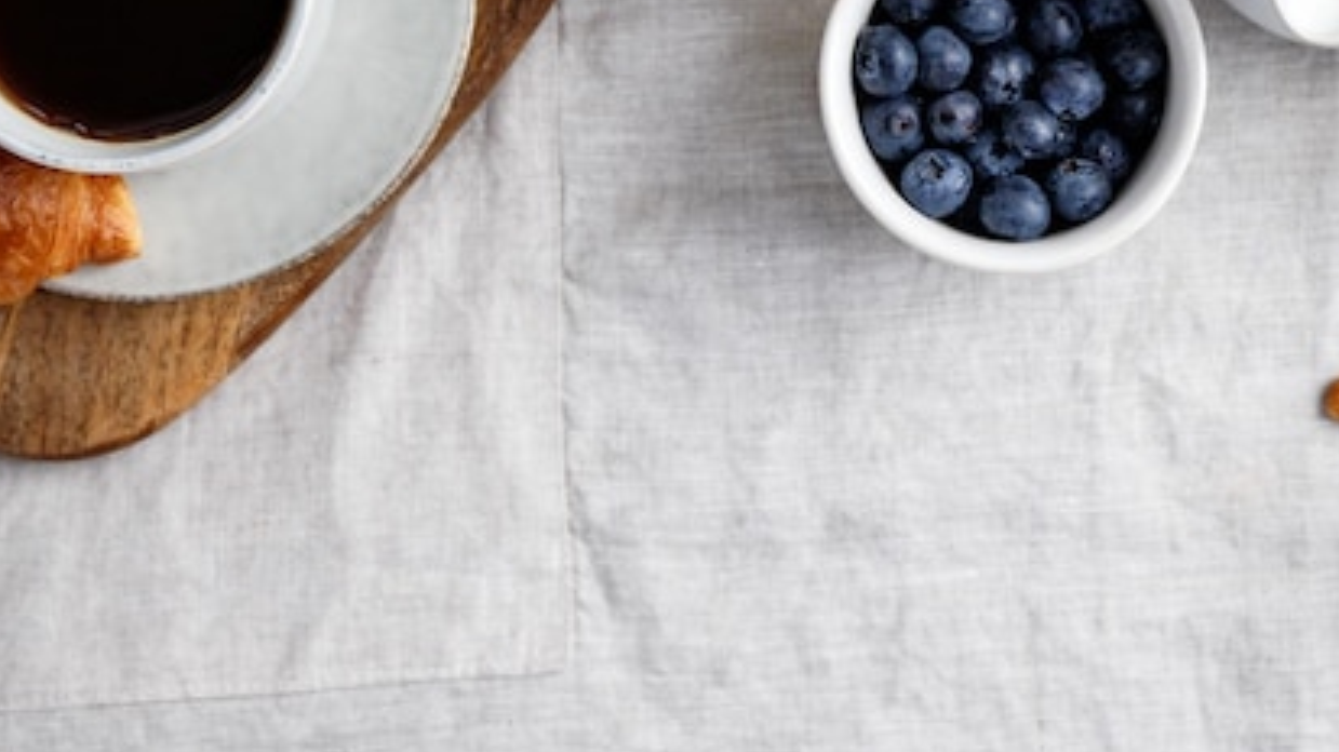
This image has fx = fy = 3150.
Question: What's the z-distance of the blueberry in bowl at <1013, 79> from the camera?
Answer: 75.1 centimeters.

